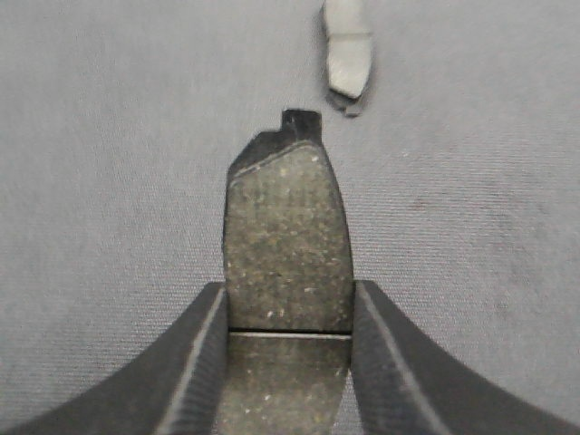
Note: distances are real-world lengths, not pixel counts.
Q1. How far is it from the point at column 24, row 217 over to the point at column 75, row 127? Roughly is fine.
A1. ~70 mm

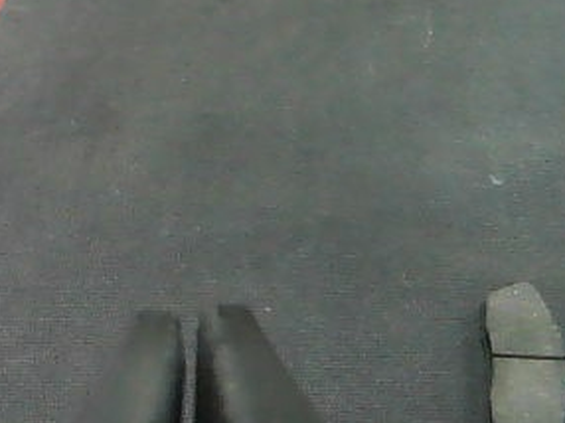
Q2. How far is it from the point at column 530, row 131 over to the point at column 198, row 230? Roughly is fine.
A2. ~208 mm

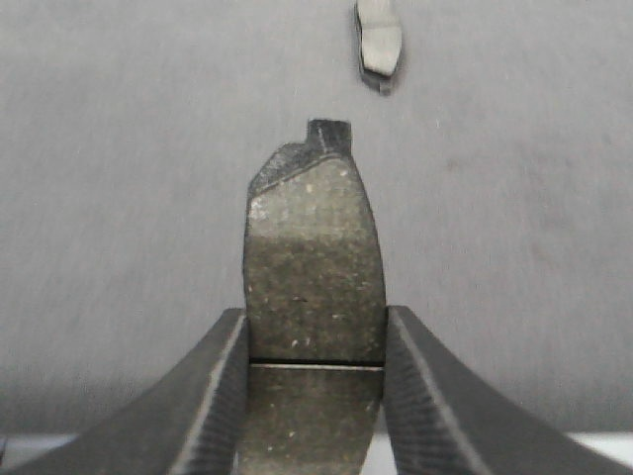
Q3. How far is it from the point at column 379, row 112 over to the point at column 52, row 167? Roughly is fine.
A3. ~242 mm

